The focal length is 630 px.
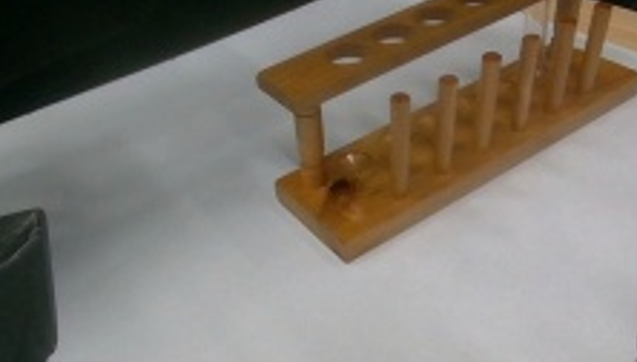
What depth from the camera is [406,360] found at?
0.272 metres

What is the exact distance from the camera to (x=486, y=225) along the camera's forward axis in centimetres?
33.5

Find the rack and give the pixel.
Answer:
(451, 136)

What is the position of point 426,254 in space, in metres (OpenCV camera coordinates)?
(0.055, 0.038, 0.322)

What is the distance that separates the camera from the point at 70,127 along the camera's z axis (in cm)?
45.4

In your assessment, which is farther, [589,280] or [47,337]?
[589,280]

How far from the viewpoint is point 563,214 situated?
1.105 feet

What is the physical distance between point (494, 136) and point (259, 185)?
0.141 metres

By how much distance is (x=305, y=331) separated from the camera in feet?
0.947

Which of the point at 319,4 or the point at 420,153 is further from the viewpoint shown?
the point at 319,4

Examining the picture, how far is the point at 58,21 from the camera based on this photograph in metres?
0.292

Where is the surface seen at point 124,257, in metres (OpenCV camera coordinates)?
(-0.107, 0.042, 0.338)

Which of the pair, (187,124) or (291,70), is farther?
(187,124)

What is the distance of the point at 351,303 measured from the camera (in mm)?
300

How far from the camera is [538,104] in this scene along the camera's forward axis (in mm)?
390

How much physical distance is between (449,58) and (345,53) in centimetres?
17.5

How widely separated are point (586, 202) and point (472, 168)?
0.063 m

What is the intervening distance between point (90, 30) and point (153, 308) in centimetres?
14.3
